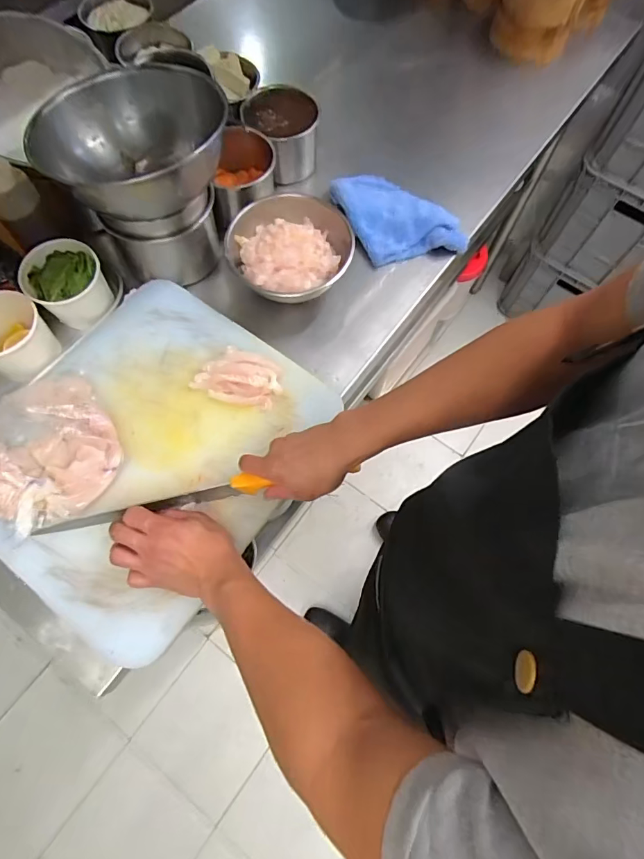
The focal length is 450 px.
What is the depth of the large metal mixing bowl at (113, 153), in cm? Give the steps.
Opposite edges: (23, 142), (222, 142)
Physical size ≈ 23.4 cm
Apparent size = 222 - 23 = 199 px
Distance from the camera = focal length × physical size / apparent size = 450 × 23.4 / 199 = 52.9 cm
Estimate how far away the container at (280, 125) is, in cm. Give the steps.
Opposite edges: (281, 84), (281, 186)
Physical size ≈ 16.1 cm
Apparent size = 186 - 84 = 102 px
Distance from the camera = focal length × physical size / apparent size = 450 × 16.1 / 102 = 71.0 cm
